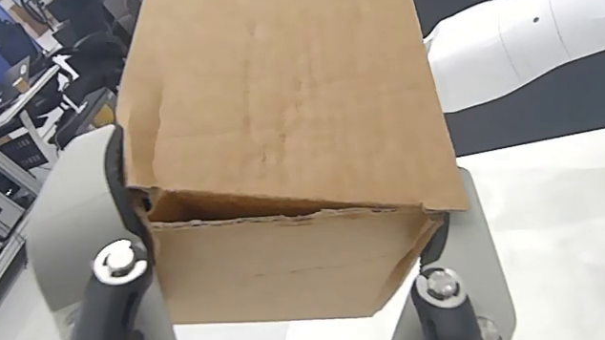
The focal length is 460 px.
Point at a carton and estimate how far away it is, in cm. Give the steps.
Position in the image: (287, 157)
Opposite edges: (124, 152), (450, 137)
Size in the image = sqrt((450 - 124)**2 + (152 - 137)**2) = 326 px
True size ~ 7.8 cm
Depth = focal length * true size / size in the image = 460 * 7.8 / 326 = 11.0 cm
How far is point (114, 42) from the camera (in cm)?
371.2
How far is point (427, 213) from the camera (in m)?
0.105
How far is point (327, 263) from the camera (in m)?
0.123
